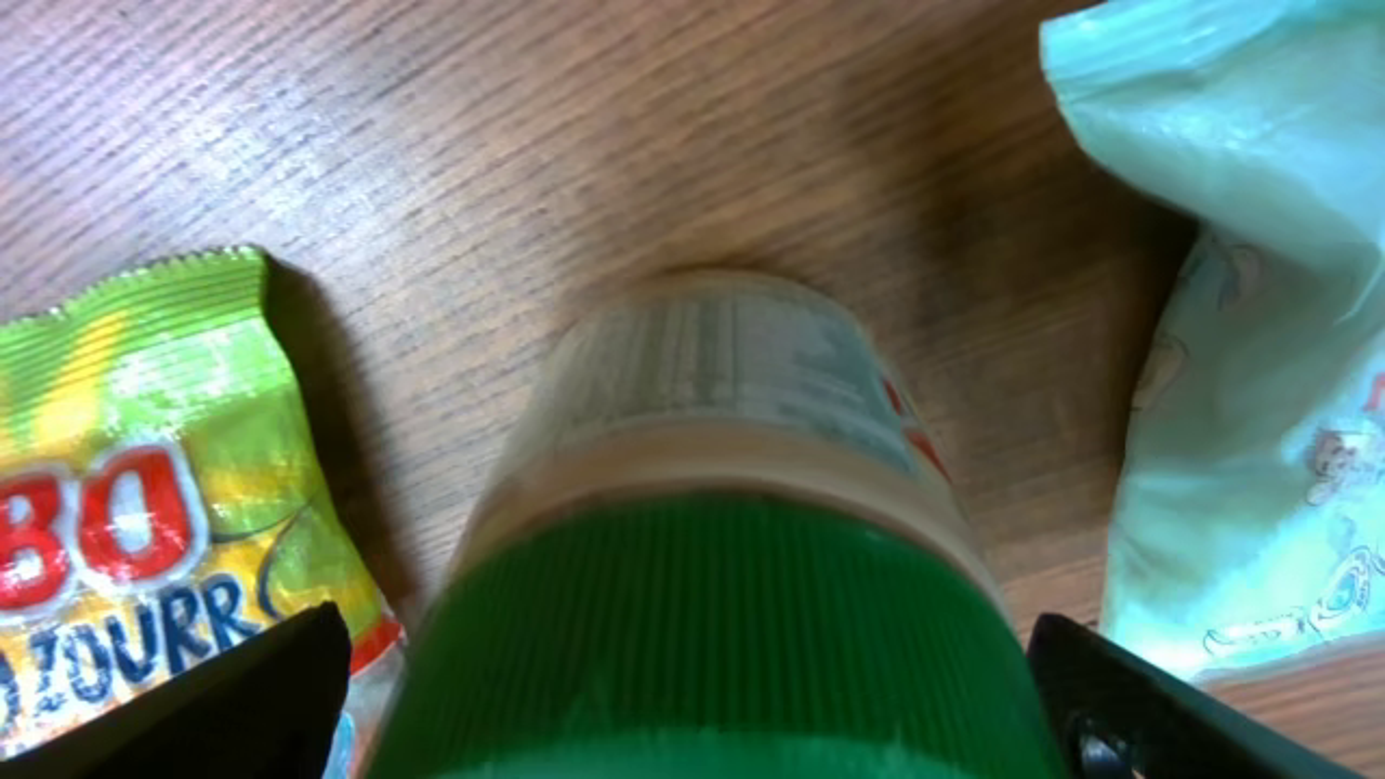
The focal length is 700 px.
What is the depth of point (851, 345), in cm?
10.4
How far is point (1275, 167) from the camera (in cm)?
7.0
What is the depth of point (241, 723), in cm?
7.3
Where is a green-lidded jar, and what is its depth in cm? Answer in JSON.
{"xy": [708, 630], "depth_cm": 5.6}
